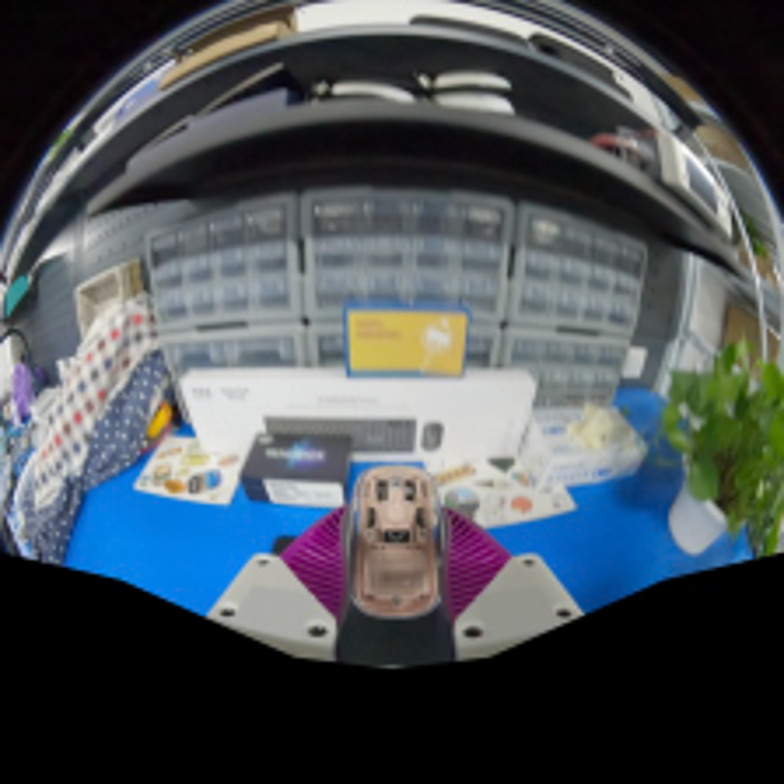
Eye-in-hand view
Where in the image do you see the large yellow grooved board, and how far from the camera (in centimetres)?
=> This photo doesn't show any large yellow grooved board.
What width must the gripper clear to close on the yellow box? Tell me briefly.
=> That'd be about 8 cm.
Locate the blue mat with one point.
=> 159,544
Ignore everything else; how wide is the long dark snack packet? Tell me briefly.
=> No long dark snack packet in view, so I can't say.
